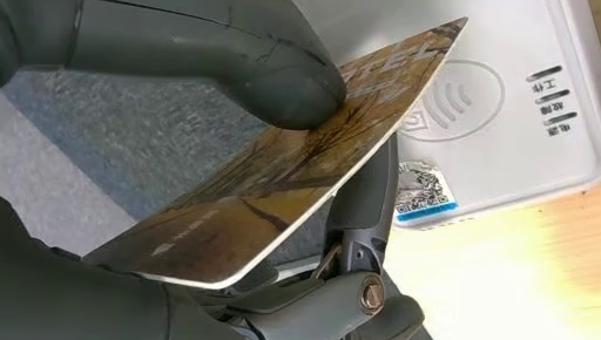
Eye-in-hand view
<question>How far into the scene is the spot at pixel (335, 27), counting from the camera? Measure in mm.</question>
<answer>around 149 millimeters</answer>
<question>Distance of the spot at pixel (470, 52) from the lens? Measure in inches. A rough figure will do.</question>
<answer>around 6 inches</answer>
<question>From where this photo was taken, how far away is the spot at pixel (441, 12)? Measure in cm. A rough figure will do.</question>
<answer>around 14 centimeters</answer>
